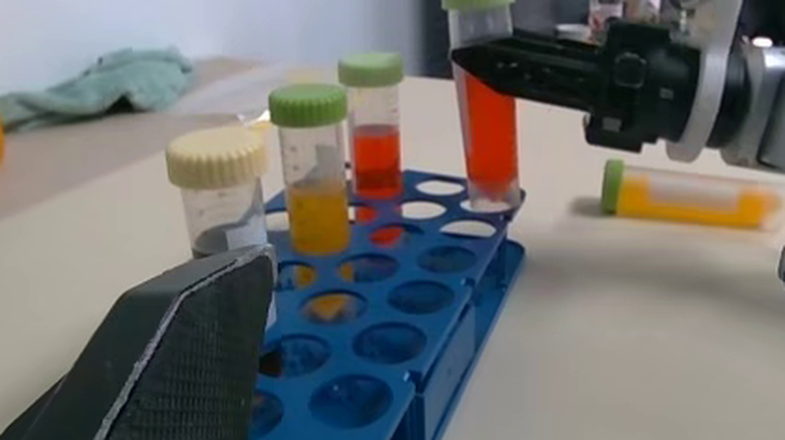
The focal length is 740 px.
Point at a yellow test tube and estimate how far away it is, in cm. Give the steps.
Pixel: (636, 192)
Endpoints: (603, 185), (780, 213)
Span in pixels = sqrt((780 - 603)^2 + (213 - 185)^2) = 179 px
Real span: about 11.3 cm
Distance = focal length * real span / span in pixels = 740 * 11.3 / 179 = 46.7 cm
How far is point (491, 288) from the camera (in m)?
0.380
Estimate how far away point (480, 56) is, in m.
0.346
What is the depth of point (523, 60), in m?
0.343
